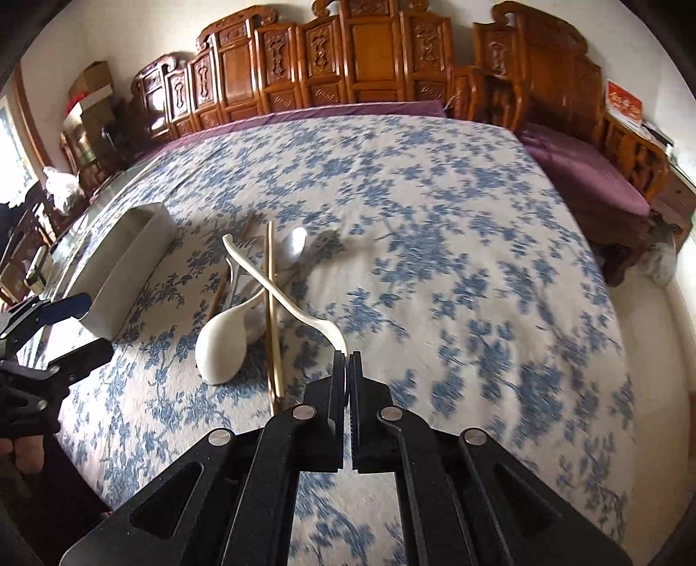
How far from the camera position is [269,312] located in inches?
8.78

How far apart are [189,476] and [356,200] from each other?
0.32 meters

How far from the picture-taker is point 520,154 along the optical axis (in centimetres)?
38.2

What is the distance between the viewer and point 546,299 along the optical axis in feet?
0.67

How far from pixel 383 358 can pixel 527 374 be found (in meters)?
0.12

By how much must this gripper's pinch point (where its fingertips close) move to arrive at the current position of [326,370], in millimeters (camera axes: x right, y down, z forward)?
(-16, 21, 67)

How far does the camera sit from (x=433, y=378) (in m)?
0.18

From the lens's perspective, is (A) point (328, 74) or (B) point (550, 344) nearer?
(B) point (550, 344)

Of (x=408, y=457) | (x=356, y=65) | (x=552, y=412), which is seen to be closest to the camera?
(x=408, y=457)

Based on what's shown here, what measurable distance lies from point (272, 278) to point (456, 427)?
0.650ft

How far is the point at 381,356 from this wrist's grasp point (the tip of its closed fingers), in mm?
74

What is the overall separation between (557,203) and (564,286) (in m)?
0.17

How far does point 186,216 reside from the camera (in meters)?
0.36

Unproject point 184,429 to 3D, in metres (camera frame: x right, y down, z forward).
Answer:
(-0.135, 0.113, 0.172)

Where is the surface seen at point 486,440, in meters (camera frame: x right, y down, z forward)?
(0.041, 0.043, 0.062)

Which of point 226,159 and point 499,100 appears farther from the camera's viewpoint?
point 499,100

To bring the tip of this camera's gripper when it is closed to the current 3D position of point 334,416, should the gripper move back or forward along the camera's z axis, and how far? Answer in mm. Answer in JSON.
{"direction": "back", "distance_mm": 46}

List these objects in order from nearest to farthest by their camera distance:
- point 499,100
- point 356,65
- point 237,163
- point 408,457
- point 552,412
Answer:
1. point 408,457
2. point 552,412
3. point 237,163
4. point 499,100
5. point 356,65

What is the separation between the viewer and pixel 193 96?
1.06 meters

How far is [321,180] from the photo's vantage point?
0.36 metres

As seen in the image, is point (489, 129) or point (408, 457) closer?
point (408, 457)

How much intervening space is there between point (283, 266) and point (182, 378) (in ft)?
0.48

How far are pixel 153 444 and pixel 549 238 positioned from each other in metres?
0.47

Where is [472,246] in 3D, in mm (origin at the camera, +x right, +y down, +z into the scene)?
(130, -49, 252)

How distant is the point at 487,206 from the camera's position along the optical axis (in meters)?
0.29

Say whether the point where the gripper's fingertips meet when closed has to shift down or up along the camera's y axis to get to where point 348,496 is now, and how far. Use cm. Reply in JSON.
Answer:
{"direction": "down", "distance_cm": 9.5}

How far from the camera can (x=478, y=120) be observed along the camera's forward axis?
1.770ft
